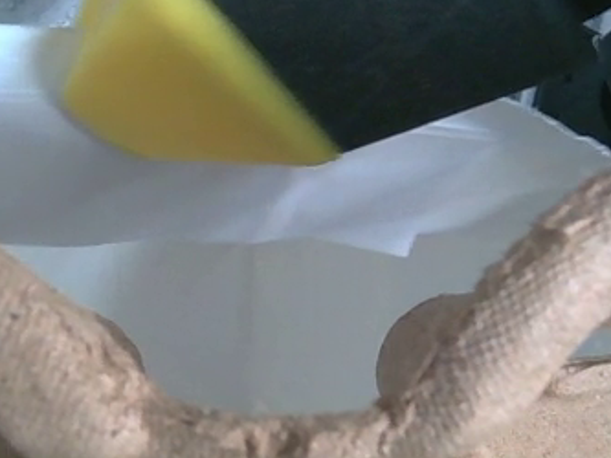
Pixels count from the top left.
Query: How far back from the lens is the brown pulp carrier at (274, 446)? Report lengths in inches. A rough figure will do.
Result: roughly 2 inches
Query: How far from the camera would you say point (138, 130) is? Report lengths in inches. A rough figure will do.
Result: roughly 4 inches
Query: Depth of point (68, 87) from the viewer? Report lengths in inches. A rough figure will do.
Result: roughly 4 inches
